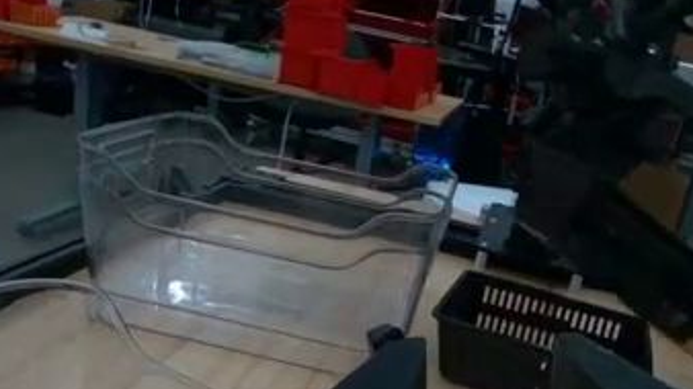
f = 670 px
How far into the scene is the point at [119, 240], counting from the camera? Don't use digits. fifty-one centimetres
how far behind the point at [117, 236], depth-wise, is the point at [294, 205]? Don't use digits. twenty-six centimetres
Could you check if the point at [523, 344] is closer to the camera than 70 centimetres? yes
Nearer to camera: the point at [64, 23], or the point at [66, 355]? the point at [66, 355]
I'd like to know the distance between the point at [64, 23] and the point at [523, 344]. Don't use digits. two hundred seventy-three centimetres
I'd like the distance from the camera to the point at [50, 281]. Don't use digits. fifty-one centimetres
